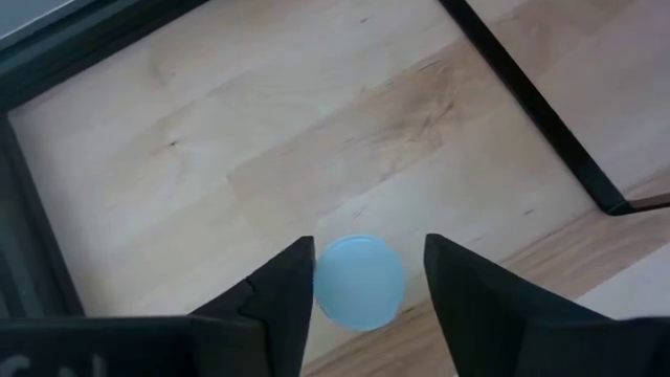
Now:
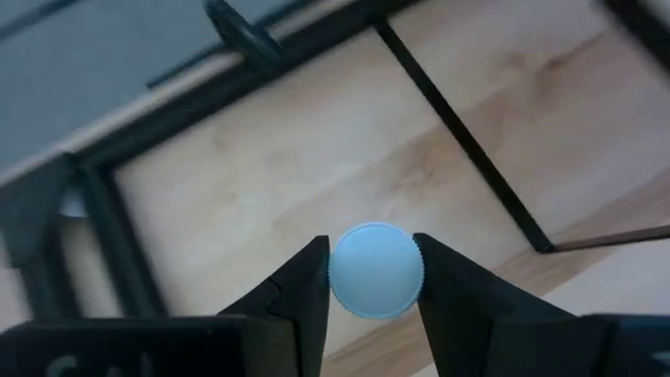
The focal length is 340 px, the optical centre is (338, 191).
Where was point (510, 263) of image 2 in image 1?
[565, 229]
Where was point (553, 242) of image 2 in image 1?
[627, 198]
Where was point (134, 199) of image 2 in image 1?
[34, 151]
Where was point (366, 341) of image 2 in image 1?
[360, 345]
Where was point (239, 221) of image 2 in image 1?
[178, 178]
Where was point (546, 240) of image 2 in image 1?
[618, 195]
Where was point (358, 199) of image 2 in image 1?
[346, 143]
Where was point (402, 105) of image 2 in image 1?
[407, 14]
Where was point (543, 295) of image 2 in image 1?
[611, 277]
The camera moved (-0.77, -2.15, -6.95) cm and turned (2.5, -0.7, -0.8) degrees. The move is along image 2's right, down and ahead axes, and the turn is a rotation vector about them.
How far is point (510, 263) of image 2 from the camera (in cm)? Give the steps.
Match in image 1: (565, 229)
Lens distortion: small
With the camera's turn undone = (565, 229) rotated by (-2.5, 0.7, 0.8) degrees = (572, 248)
Parallax in x = 572 - 510 = 62 px
Pixels from centre = 572 - 338 = 234 px
Depth = (focal length · move right - pixels from centre · move ahead) / parallax = (340 · (-0.77) - 234 · (-6.95)) / 62 = (-261.8 - (-1626.3)) / 62 = 1364.5 / 62 = 22.0 cm
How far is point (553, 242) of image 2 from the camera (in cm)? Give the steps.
Match in image 1: (627, 198)
Lens distortion: small
With the camera's turn undone = (627, 198) rotated by (-2.5, 0.7, 0.8) degrees = (635, 217)
Parallax in x = 635 - 553 = 82 px
Pixels from centre = 635 - 338 = 297 px
Depth = (focal length · move right - pixels from centre · move ahead) / parallax = (340 · (-0.77) - 297 · (-6.95)) / 82 = (-261.8 - (-2064.15)) / 82 = 1802.35 / 82 = 22.0 cm
